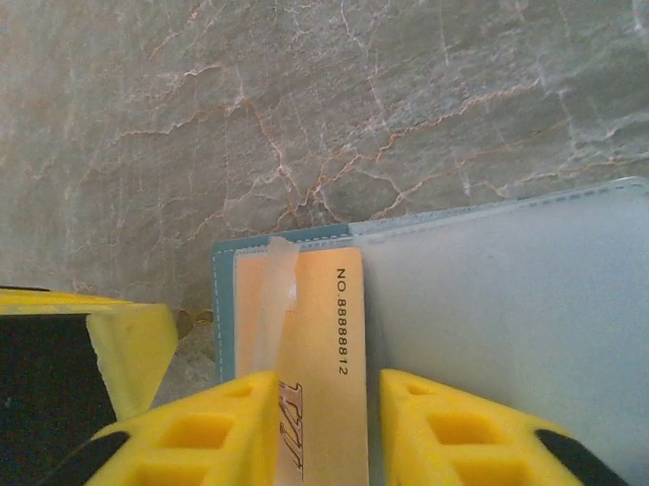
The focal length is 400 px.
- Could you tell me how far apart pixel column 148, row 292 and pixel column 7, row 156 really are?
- 23.7 centimetres
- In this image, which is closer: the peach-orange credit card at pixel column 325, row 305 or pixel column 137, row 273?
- The peach-orange credit card at pixel column 325, row 305
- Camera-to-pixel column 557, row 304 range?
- 8.0 centimetres
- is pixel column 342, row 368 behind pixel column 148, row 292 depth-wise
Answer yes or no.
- No
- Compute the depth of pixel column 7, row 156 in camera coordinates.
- 30.8 centimetres
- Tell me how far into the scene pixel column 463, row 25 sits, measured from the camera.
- 9.6 centimetres
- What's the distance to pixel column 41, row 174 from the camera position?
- 26.2 centimetres
